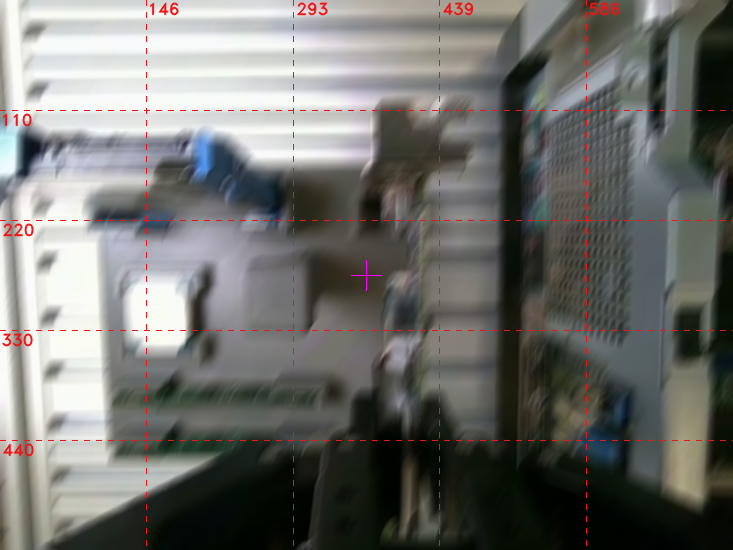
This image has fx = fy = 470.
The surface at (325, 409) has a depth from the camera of 33.4 centimetres.
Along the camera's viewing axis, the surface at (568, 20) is 22.6 centimetres out.
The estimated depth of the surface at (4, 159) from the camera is 16.9 centimetres.
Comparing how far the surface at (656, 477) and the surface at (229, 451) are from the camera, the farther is the surface at (229, 451).
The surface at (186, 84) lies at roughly 32.9 centimetres from the camera.
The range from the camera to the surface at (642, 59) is 17.5 centimetres.
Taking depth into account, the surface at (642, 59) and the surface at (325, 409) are 27.1 centimetres apart.
